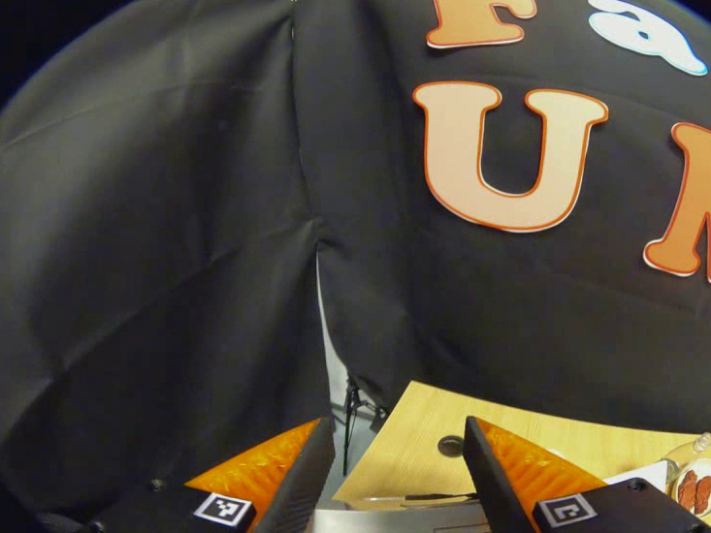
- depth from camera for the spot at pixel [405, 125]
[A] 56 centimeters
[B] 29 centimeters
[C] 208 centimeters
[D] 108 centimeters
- [A]
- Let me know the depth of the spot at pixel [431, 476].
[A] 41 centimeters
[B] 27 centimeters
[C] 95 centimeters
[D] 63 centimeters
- [A]
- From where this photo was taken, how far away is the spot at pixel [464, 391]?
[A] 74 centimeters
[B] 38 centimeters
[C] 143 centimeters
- [A]
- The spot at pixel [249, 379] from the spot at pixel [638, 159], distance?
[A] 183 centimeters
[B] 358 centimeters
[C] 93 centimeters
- [C]
